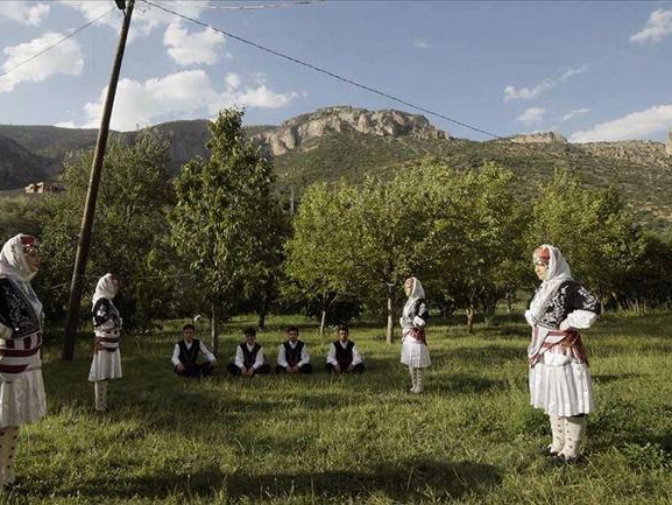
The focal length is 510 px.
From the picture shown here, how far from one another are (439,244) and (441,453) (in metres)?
13.7

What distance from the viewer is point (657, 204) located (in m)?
71.5

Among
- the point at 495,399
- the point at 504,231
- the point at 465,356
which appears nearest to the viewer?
the point at 495,399

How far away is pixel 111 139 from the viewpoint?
4075 cm

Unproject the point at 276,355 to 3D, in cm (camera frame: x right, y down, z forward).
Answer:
(-186, 319, 1562)

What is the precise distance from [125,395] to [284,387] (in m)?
3.14

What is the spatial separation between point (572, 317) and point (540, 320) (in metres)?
0.41

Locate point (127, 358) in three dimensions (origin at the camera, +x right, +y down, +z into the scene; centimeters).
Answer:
(-606, 308, 1424)

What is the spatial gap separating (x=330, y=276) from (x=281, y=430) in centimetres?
1236

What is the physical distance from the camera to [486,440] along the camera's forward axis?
22.6ft

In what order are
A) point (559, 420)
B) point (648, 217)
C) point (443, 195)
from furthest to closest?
1. point (648, 217)
2. point (443, 195)
3. point (559, 420)

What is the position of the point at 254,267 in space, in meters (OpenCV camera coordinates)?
(-2.20, 0.41, 13.43)

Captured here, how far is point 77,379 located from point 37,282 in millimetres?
10364

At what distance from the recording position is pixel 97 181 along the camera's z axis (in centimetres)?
1290

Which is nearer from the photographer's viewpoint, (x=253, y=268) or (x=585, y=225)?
(x=253, y=268)

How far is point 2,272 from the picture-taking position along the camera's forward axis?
5.14 metres

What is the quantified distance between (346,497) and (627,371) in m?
9.15

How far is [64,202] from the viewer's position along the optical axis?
34.8 meters

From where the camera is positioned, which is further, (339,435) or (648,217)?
(648,217)

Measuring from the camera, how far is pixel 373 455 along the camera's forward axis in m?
6.30

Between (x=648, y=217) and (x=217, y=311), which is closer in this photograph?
(x=217, y=311)

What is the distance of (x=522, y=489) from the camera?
523 cm

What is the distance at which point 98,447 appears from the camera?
6.31m
